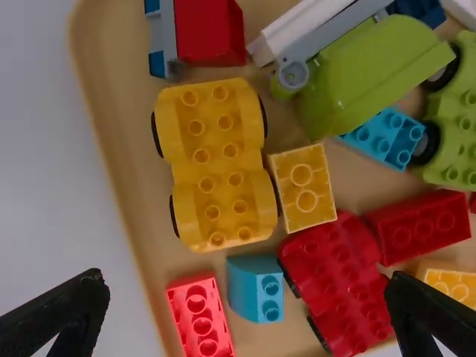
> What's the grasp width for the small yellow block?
1.2 in
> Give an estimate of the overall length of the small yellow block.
1.8 in
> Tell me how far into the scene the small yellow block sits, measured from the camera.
6.7 in
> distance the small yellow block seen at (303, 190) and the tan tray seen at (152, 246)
4.0 in
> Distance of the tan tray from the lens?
7.3 in
